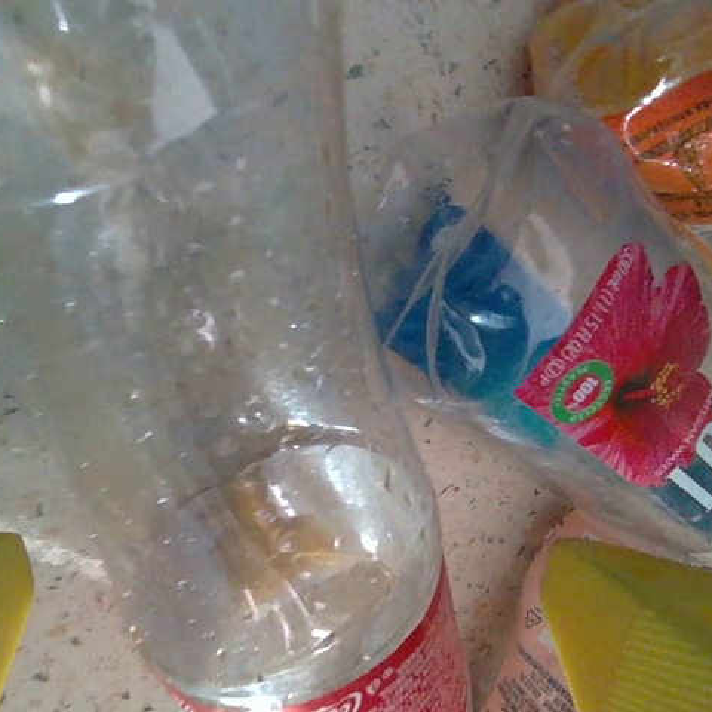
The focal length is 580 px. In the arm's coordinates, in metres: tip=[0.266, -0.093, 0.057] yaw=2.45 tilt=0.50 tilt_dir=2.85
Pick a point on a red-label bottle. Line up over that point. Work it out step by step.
Red-label bottle: pixel (298, 594)
Going straight down, the gripper lands at: (282, 565)
Gap right in the image ≈ 0.002 m
Gap up in the image ≈ -0.004 m
Image right, in the arm's axes = (cos(yaw), sin(yaw)) = (cos(2.45), sin(2.45)) = (-0.770, 0.638)
Image up, in the arm's axes = (-sin(yaw), cos(yaw)) = (-0.638, -0.770)
Move = gap right × image right + gap up × image up = 0.002 × (-0.770, 0.638) + (-0.004) × (-0.638, -0.770) = (0.001, 0.004) m
Target = tip + move = (0.266, -0.093) + (0.001, 0.004) = (0.267, -0.089) m
Distance to move = √(0.001² + 0.004²) = 0.004 m
Lined up before moving (within 0.02 m)? 0.004 < 0.02, so yes
